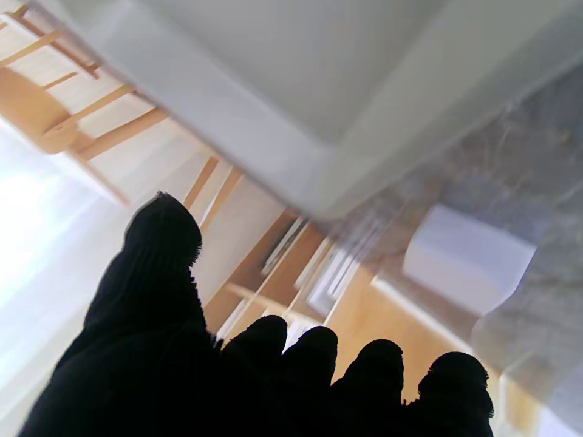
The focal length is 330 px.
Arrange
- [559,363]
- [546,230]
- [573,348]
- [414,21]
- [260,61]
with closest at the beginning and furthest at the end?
[414,21], [546,230], [260,61], [573,348], [559,363]

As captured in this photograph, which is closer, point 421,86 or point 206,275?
point 421,86

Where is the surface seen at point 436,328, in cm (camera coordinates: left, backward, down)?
(-16.9, -39.1, 12.9)

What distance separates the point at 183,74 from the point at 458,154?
17.7cm

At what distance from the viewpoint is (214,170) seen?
1.302ft

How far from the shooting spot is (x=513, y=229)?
0.597 ft

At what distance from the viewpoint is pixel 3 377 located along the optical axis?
24.9 centimetres

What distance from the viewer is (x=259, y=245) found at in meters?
0.371

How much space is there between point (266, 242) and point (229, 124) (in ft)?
0.575

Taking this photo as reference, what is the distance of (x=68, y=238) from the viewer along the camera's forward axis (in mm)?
312

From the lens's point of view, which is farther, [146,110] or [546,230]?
[146,110]

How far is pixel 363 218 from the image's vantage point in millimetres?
286

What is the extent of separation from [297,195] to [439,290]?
11.7 centimetres

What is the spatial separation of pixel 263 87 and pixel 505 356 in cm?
35.0

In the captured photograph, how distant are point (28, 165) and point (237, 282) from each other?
0.251 m

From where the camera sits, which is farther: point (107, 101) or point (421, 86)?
point (107, 101)

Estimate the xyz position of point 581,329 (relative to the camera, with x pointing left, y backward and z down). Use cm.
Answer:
(-18.8, -21.9, 7.2)

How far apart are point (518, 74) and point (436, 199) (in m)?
0.137

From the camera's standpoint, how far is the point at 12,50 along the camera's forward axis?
398mm

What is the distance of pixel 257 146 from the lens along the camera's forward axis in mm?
226

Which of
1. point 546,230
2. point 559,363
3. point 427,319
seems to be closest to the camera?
point 546,230

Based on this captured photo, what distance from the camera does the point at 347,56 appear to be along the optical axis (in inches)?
6.05

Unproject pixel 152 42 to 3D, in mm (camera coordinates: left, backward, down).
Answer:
(93, -219, -118)
